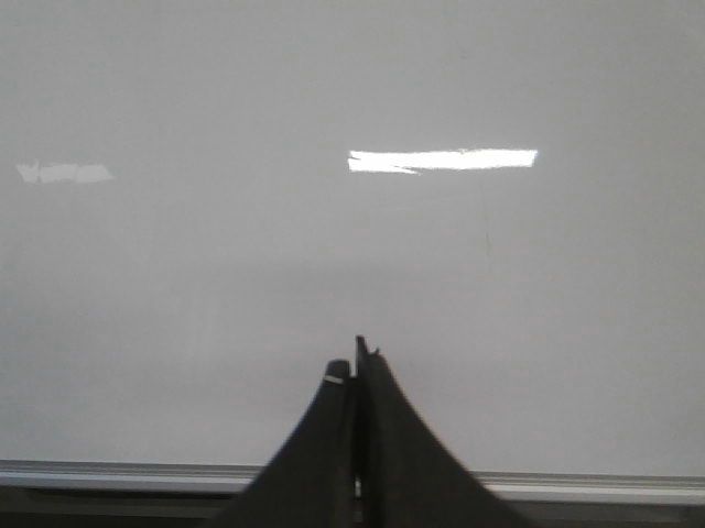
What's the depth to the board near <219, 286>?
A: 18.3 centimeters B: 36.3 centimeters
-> B
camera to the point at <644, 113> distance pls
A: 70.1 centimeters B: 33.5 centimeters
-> B
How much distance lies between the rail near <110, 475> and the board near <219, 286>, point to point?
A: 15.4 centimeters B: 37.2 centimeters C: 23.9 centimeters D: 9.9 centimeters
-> A
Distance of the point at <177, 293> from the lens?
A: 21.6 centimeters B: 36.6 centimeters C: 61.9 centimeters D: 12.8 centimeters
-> B
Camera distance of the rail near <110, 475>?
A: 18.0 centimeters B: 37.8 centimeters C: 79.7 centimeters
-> B
